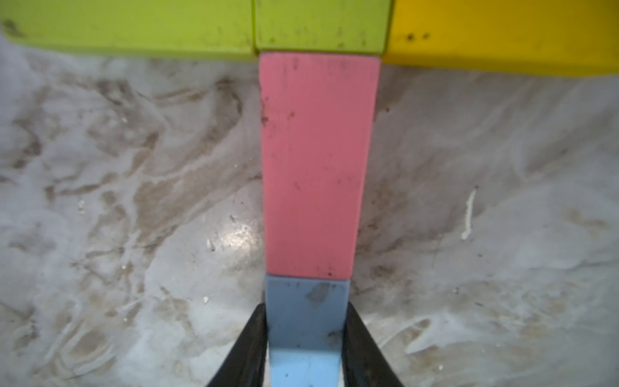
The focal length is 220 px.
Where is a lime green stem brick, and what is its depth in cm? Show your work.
Location: (321, 26)
Edge pixels: (253, 27), (388, 27)
Size in pixels = 388 - 253 = 135 px
True size ~ 3.0 cm
Depth = focal length * true size / size in pixels = 220 * 3.0 / 135 = 4.9 cm
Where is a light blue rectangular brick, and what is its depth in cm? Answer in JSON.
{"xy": [306, 338], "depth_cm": 8.1}
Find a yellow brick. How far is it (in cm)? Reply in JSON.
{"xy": [502, 33], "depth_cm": 4.8}
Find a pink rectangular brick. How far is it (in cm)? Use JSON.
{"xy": [314, 168], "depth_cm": 5.9}
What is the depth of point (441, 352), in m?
0.102
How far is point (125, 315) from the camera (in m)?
0.103
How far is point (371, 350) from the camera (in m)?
0.068
